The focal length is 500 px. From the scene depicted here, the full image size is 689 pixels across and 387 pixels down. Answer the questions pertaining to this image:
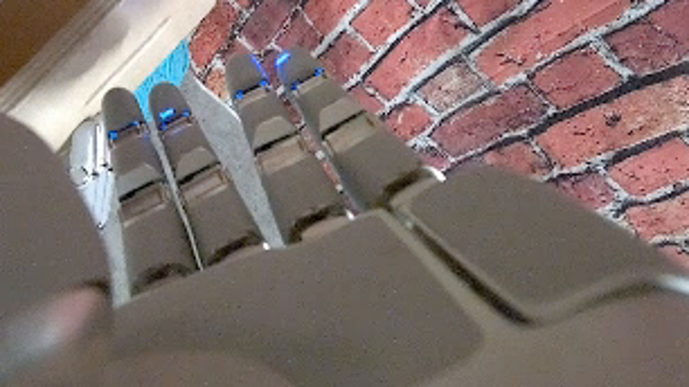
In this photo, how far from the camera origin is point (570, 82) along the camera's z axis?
706 mm

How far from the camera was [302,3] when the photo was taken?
78.4cm

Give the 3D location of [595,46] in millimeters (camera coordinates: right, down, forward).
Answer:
(279, -163, 661)

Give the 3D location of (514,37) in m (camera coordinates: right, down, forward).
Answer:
(0.207, -0.188, 0.698)

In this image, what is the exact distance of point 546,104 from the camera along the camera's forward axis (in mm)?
743

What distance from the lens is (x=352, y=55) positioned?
817mm

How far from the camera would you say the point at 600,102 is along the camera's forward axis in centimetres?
70.6

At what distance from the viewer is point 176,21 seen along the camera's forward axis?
255 millimetres

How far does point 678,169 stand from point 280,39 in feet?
1.822

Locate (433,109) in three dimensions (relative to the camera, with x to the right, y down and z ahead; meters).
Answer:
(0.130, -0.126, 0.840)

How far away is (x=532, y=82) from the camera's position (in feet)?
2.397

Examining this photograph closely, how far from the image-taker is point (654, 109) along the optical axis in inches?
26.86

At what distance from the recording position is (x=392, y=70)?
0.813m
